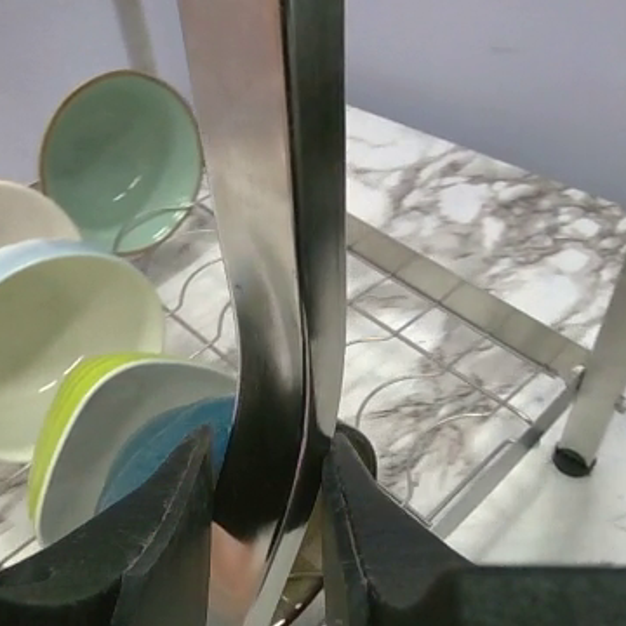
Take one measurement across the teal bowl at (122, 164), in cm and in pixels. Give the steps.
Physical size ≈ 11.2 cm
Edge pixels: (65, 99), (183, 218)
Size in pixels = √((183 - 65)² + (218 - 99)²) = 168 px
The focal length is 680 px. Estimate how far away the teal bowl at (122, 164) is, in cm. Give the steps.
Depth = focal length · physical size / size in pixels = 680 · 11.2 / 168 = 45.3 cm
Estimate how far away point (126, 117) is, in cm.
45.0
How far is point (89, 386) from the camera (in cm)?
25.7
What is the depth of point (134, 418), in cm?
26.8
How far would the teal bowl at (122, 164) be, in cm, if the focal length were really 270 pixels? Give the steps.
Depth = focal length · physical size / size in pixels = 270 · 11.2 / 168 = 18.0 cm
